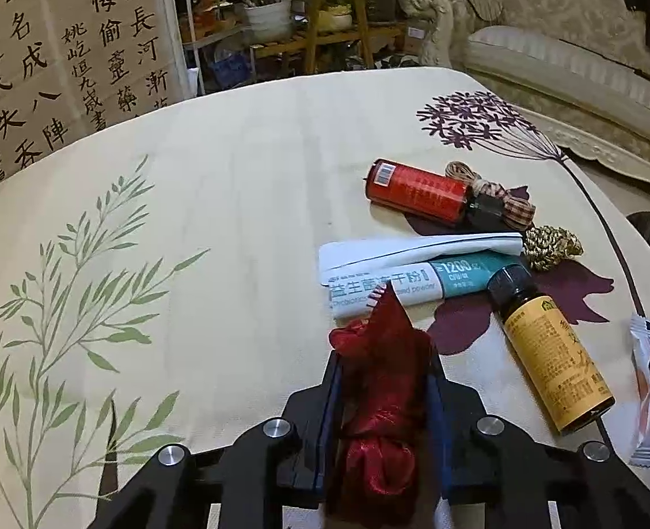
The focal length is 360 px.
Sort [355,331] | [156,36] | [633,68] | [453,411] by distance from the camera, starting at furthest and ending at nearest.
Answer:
1. [633,68]
2. [156,36]
3. [355,331]
4. [453,411]

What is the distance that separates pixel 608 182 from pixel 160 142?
1642 mm

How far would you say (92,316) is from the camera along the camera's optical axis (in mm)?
159

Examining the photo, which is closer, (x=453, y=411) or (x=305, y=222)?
(x=453, y=411)

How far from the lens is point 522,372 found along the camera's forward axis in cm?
11.7

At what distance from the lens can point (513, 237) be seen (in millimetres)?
143

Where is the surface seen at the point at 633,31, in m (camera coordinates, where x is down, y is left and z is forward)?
(-1.252, -1.509, 0.977)

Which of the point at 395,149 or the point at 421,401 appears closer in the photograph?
the point at 421,401

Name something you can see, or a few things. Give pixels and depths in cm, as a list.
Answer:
- floral tabletop (239, 186): 21.4 cm
- red bottle (416, 190): 16.7 cm
- red ribbon (380, 405): 9.2 cm

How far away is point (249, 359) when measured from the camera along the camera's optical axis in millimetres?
136

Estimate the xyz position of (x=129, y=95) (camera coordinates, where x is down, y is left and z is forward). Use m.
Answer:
(-0.446, 0.542, 0.766)

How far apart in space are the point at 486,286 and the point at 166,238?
0.17 m

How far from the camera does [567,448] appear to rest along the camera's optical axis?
3.67 inches

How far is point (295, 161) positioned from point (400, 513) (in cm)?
20.4

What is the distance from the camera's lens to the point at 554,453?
0.06 meters

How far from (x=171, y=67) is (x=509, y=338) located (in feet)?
3.43

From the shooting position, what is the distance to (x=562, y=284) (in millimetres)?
141

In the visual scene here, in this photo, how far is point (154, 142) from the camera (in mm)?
280
